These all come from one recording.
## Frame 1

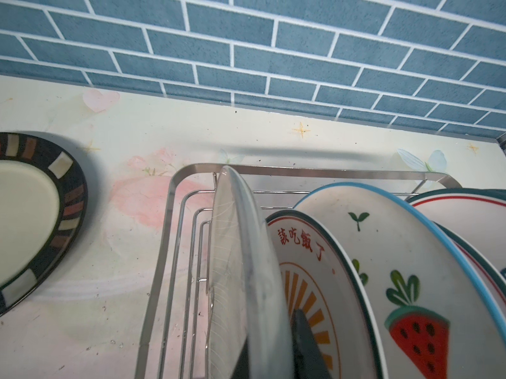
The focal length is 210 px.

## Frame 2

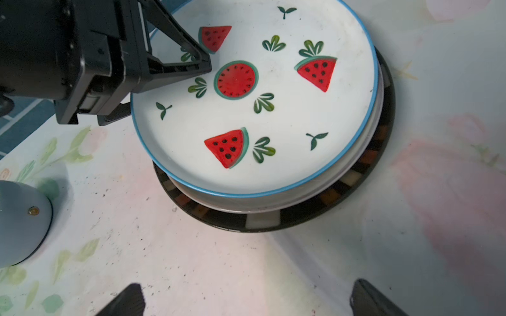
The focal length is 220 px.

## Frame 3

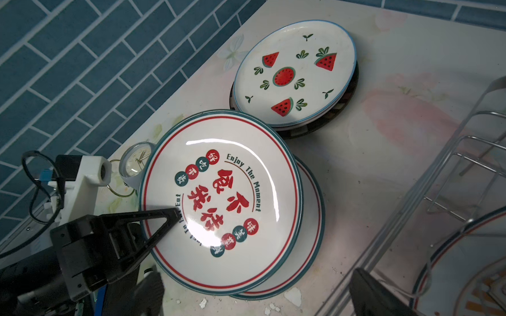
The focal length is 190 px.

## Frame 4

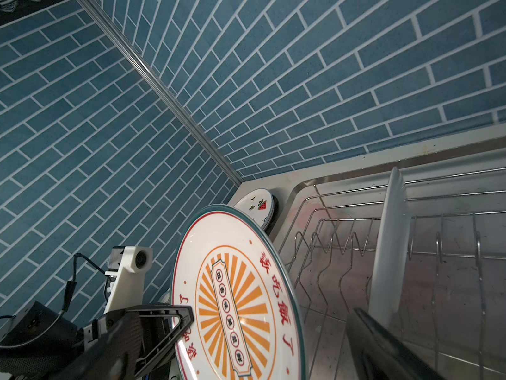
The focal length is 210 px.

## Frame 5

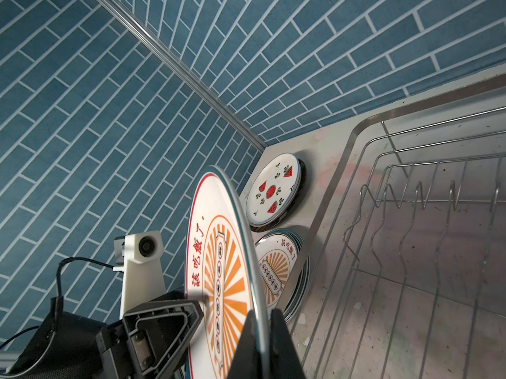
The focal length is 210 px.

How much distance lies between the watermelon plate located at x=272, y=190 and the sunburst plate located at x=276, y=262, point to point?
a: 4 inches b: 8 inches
b
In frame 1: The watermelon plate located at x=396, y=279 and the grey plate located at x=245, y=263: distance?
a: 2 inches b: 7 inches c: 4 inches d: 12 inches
c
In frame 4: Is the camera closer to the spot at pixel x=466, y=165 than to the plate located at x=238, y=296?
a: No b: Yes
a
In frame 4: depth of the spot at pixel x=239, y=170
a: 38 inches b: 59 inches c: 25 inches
a
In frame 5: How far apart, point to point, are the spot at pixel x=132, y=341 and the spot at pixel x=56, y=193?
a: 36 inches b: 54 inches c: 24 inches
c
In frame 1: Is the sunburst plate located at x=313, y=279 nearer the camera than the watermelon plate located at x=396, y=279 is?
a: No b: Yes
a
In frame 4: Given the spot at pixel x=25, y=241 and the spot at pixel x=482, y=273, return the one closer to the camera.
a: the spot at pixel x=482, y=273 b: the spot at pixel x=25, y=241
a
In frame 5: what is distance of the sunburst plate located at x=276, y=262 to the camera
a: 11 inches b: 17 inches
b
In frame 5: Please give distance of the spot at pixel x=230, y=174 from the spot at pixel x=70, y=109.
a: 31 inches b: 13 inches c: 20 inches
c
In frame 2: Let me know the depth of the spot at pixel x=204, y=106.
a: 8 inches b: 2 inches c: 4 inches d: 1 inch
a
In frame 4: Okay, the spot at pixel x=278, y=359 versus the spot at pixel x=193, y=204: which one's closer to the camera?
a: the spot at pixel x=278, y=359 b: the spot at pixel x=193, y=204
a
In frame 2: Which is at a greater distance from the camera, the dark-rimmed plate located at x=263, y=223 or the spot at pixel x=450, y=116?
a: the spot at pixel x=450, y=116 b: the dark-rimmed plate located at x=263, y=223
a
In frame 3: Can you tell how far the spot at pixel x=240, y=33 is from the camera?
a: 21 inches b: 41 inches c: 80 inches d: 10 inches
a
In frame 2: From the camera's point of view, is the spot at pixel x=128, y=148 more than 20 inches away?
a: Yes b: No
b
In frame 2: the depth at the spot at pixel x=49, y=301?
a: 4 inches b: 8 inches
b
